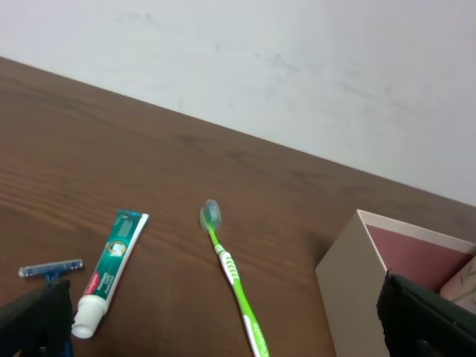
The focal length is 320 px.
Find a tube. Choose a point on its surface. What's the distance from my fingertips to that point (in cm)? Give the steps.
Where the fingertips would meet: pixel (216, 293), depth ~ 9.5 cm
Tube: pixel (130, 222), depth ~ 32.5 cm
Forward = object depth - fingertip depth = 32.5 - 9.5 = 23.0 cm
Right of the fingertips ~ -8.9 cm
Down from the fingertips ~ 1.0 cm
Straight-line distance = sqrt(forward**2 + right**2 + down**2) = sqrt(23.0**2 + (-8.9)**2 + 1.0**2) = 24.7 cm
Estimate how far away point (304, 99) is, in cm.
58.4
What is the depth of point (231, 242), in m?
0.36
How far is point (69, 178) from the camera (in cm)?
37.0
